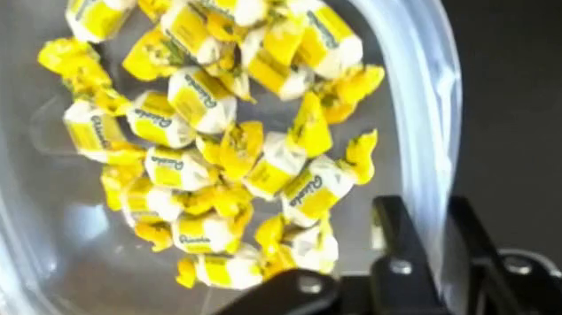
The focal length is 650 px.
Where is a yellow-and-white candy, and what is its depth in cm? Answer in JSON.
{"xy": [176, 167], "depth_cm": 19.6}
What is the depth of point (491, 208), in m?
0.286
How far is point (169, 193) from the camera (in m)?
0.202
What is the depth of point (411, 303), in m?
0.114
